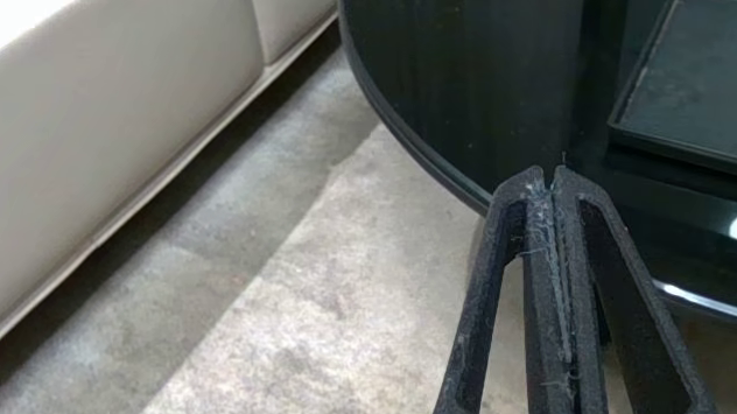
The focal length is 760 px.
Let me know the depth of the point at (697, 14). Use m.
0.637 m, roughly.

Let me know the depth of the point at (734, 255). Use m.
0.450 m, roughly.

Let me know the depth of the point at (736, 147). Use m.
0.512 m, roughly.

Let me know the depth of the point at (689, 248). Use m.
0.460 m, roughly.

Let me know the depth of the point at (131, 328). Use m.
1.028 m, roughly.

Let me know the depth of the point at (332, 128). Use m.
1.273 m, roughly.

